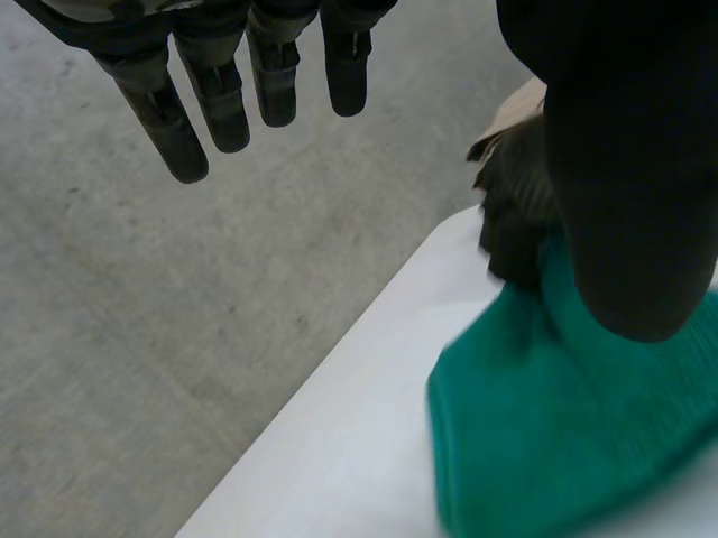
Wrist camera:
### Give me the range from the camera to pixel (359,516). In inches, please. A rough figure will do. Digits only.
15

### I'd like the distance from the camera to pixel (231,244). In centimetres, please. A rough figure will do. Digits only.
69

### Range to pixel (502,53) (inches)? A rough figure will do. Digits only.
53

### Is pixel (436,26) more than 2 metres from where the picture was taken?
No.

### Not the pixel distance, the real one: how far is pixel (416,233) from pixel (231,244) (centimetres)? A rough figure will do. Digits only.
42

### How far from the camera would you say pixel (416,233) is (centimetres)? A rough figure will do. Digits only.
96

